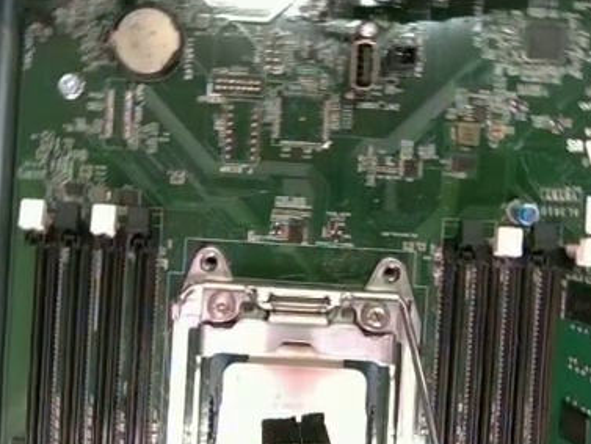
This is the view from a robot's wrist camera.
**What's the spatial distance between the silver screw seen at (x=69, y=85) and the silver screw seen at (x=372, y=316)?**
0.116 metres

